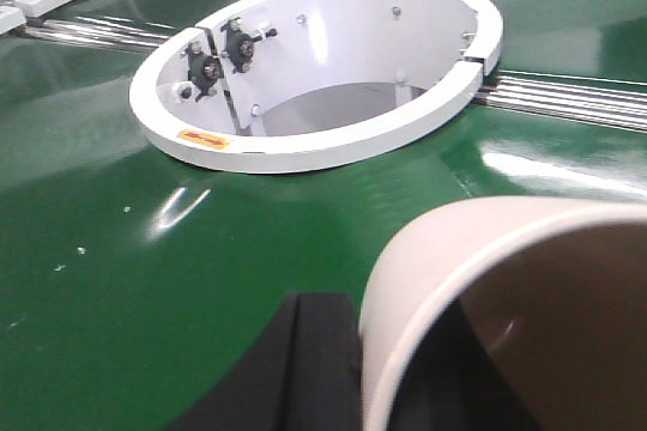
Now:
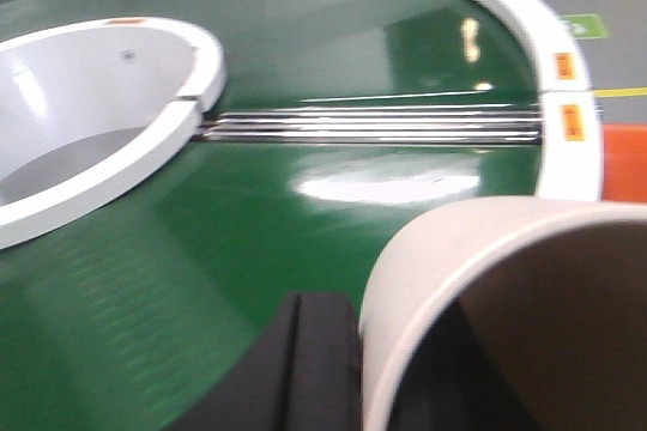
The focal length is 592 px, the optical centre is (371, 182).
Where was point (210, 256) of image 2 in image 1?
hidden
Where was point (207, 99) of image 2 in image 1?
[489, 64]
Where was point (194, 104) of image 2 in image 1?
[481, 67]
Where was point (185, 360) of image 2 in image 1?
hidden
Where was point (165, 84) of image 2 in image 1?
[436, 43]
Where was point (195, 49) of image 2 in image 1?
[476, 12]
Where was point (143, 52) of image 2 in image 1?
[415, 9]
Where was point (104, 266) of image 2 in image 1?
[401, 205]
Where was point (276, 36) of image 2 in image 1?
[554, 9]
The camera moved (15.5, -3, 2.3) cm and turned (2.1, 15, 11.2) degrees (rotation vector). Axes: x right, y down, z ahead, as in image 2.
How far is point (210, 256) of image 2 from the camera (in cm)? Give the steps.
In image 1: hidden, so can't triangulate
Depth ≈ 64.3 cm
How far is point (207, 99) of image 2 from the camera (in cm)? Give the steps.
In image 1: (489, 64)
Lens distortion: small
Corrected for the turn = (489, 64) rotated by (-2.1, -15, -11.2) degrees = (311, 82)
Shift in x = 311 − 207 = 104 px
Pixels from centre = 311 − 371 = -60 px
Depth = (focal length × move right − pixels from centre × move ahead) ÷ shift = (592 × 15.5 − (-60) × 2.3) ÷ 104 = (9176 − (-138)) ÷ 104 = 9314 ÷ 104 = 89.6 cm
